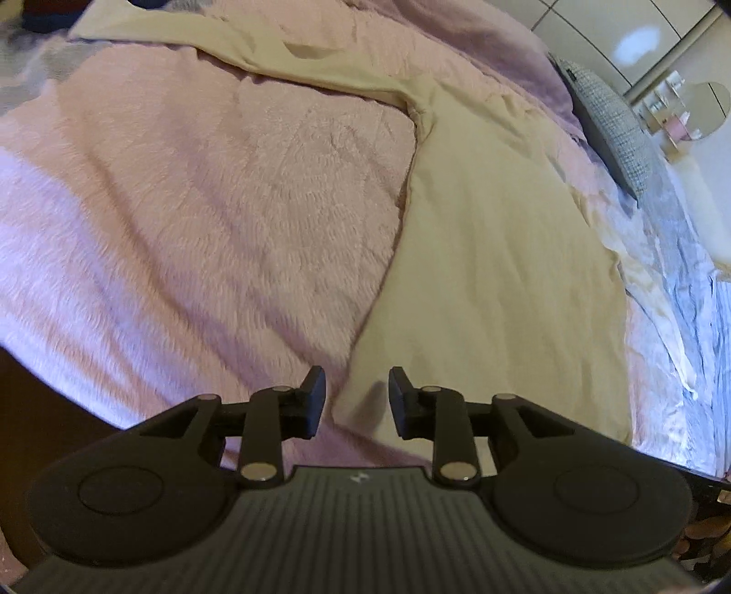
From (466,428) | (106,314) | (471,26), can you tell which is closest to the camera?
(466,428)

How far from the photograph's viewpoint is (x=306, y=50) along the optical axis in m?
0.337

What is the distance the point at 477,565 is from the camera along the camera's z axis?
0.122 ft

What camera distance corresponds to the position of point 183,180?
192 millimetres

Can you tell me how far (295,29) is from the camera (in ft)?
1.186

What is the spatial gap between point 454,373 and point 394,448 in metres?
0.067

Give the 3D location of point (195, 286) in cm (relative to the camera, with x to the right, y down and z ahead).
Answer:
(-8.9, -0.5, 17.2)

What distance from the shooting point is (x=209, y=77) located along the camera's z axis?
245 millimetres

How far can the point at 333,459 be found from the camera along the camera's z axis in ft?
0.544

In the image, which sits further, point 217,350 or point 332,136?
point 332,136

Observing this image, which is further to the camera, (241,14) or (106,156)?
(241,14)

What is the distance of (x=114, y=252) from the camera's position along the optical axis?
0.157 m

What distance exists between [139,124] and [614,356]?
1.719 ft

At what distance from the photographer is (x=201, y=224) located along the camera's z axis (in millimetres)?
186

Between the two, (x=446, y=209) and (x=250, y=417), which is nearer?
(x=250, y=417)

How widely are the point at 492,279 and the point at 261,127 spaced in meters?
0.226

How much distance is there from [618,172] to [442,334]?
735 mm

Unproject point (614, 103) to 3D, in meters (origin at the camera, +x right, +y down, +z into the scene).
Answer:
(0.612, -0.457, 0.551)

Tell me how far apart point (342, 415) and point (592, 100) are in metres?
0.848

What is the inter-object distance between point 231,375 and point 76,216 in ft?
0.440

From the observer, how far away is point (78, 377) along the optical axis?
0.142 m

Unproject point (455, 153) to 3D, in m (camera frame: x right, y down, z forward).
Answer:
(0.100, -0.148, 0.327)

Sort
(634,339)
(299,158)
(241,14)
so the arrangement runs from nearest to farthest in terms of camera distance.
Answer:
1. (299,158)
2. (241,14)
3. (634,339)
